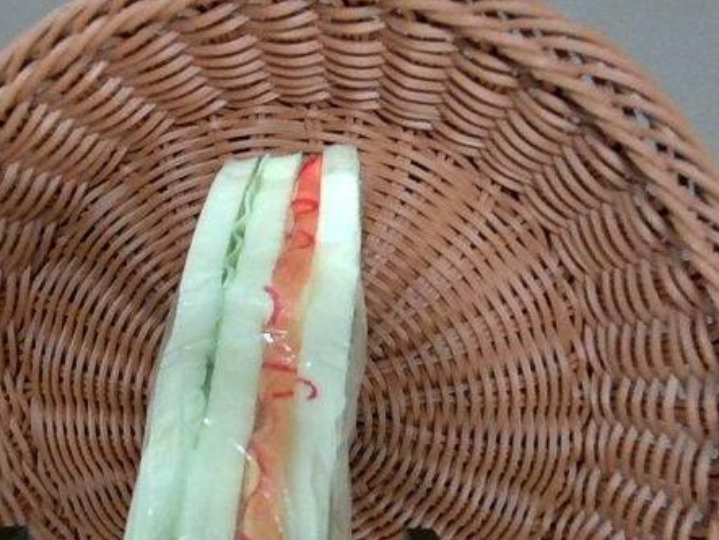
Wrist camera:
[request] how far should the hand go to the side and up or down to be in front of the basket near 558,313
Round it.
[reply] 11cm to the right, 5cm up.
[request] Seen from my wrist camera, is the sandwich near 249,439 above or below my line, and how far? Round it.
[reply] 3cm up.
[request] Estimate the camera's range to the sandwich near 249,439. Round it.
[reply] ~15cm.
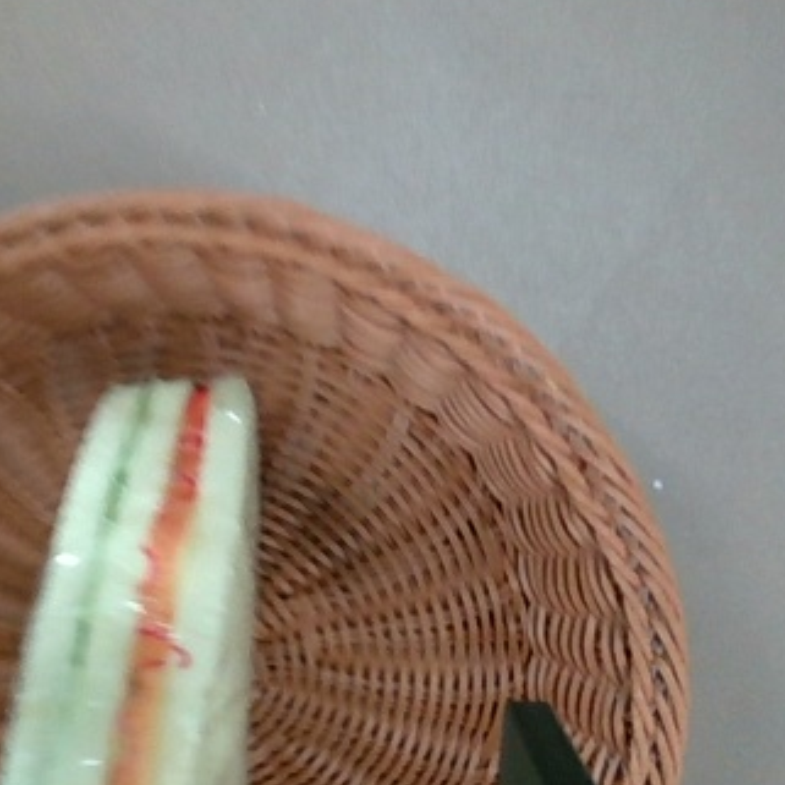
[request] Estimate the camera's range to the triangular white-bread sandwich. Round it.
[reply] ~23cm.
